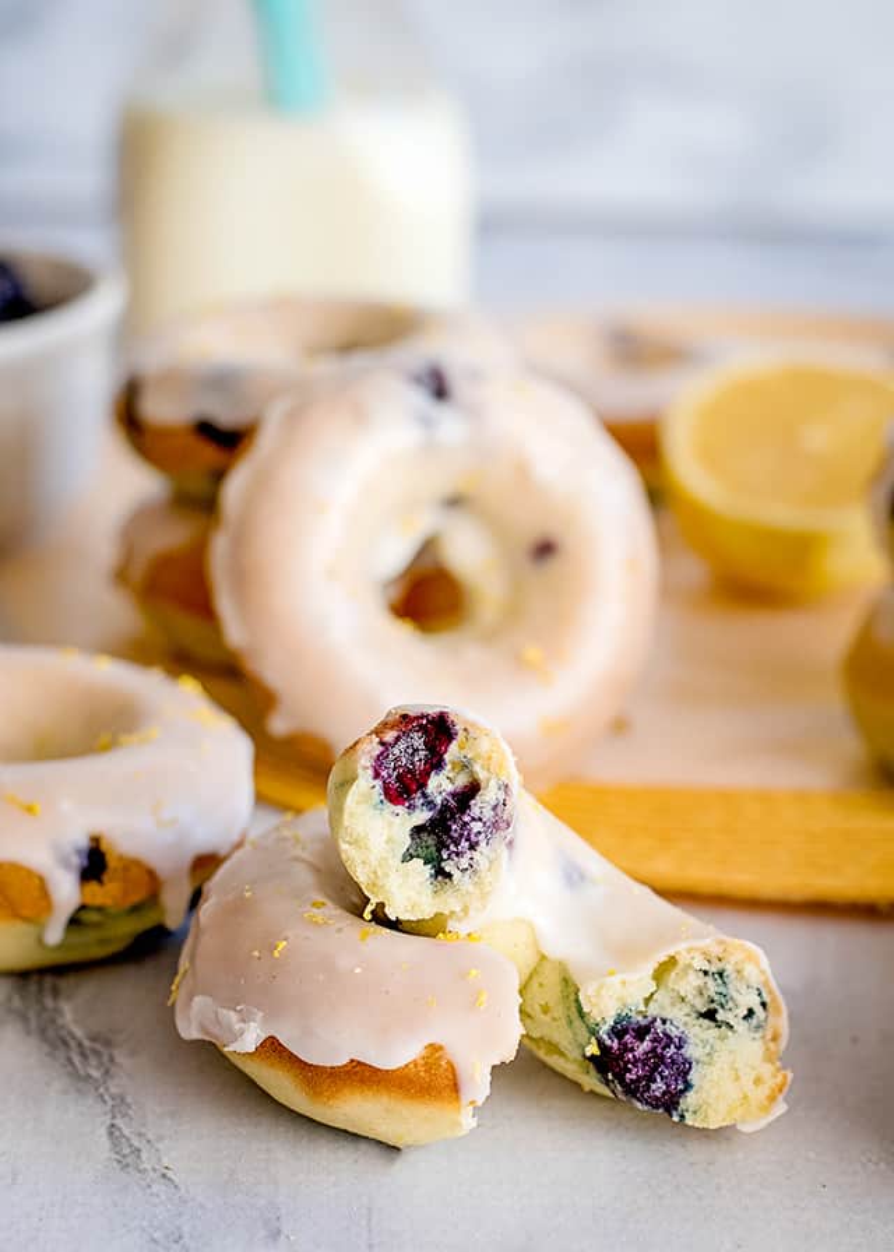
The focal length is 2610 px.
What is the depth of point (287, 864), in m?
0.360
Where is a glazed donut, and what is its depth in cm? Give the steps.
Position in the image: (577, 918)
Edge pixels: (347, 751), (778, 1111)
Apparent span = sqrt((778 - 347)^2 + (1111 - 751)^2) = 562 px
Physical span ≈ 7.5 cm
Distance = focal length * physical span / apparent span = 2610 * 7.5 / 562 = 34.8 cm
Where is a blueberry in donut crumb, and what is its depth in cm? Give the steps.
Position in the image: (457, 830)
Edge pixels: (401, 860), (506, 794)
Apparent span = sqrt((506 - 401)^2 + (860 - 794)^2) = 124 px
Physical span ≈ 1.6 cm
Distance = focal length * physical span / apparent span = 2610 * 1.6 / 124 = 33.7 cm
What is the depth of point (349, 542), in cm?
44.5
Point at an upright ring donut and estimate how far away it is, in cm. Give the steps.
Position in the image: (447, 530)
Edge pixels: (217, 521), (653, 597)
Apparent span = sqrt((653 - 217)^2 + (597 - 521)^2) = 443 px
Physical span ≈ 7.7 cm
Distance = focal length * physical span / apparent span = 2610 * 7.7 / 443 = 45.4 cm
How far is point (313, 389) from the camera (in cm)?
45.8
